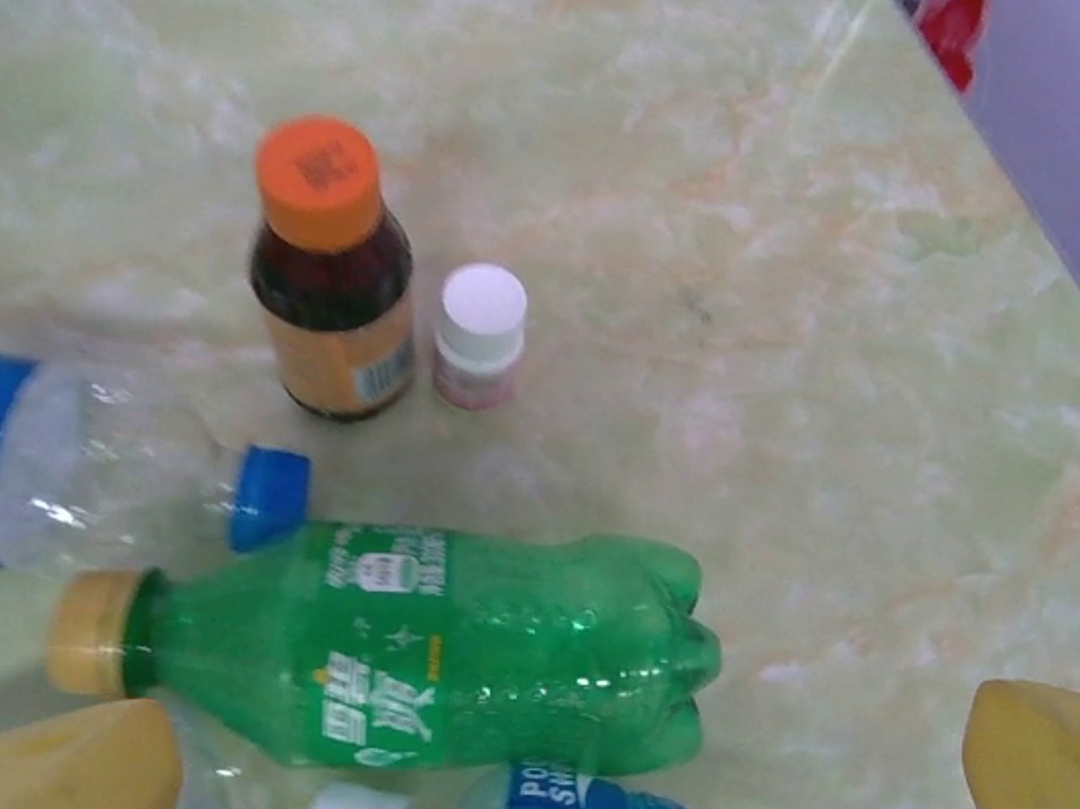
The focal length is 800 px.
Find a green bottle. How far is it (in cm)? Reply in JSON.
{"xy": [352, 645], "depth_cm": 17.7}
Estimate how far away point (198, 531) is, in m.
0.214
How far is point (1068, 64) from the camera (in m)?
0.409
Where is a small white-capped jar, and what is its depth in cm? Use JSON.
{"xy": [483, 297], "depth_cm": 23.6}
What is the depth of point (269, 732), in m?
0.180
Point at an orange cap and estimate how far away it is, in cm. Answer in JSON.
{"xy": [316, 165], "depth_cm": 18.5}
